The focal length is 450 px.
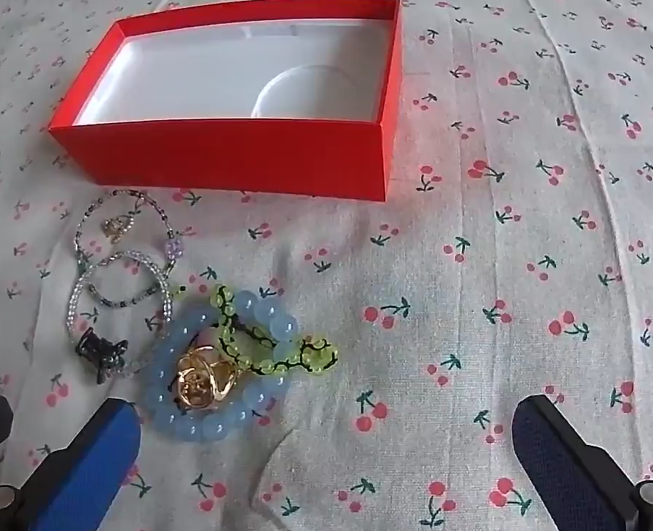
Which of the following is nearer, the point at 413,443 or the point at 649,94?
the point at 413,443

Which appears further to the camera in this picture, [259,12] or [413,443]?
[259,12]

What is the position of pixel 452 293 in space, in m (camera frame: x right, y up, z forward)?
(0.053, -0.012, 0.183)

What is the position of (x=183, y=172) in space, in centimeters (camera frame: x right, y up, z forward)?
(-7.4, 4.8, 21.9)

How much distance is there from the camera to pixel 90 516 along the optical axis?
0.07 m

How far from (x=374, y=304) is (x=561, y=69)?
0.19 meters

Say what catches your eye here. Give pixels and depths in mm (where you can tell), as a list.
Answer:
- black hair clip (100, 351): 191 mm
- green bead chain (275, 343)
- blue bead bracelet (218, 372)

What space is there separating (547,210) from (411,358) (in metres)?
0.10

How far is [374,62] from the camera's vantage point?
20.0 cm

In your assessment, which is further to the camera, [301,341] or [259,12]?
[259,12]

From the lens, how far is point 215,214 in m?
0.22

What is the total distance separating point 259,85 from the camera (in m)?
0.21

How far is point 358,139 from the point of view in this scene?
0.17 metres

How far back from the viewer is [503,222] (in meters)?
0.19

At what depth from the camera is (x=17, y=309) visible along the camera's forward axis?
0.21 metres

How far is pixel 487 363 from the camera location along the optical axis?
0.557 feet

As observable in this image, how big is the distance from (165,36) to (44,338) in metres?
0.19

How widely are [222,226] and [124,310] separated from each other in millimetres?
66
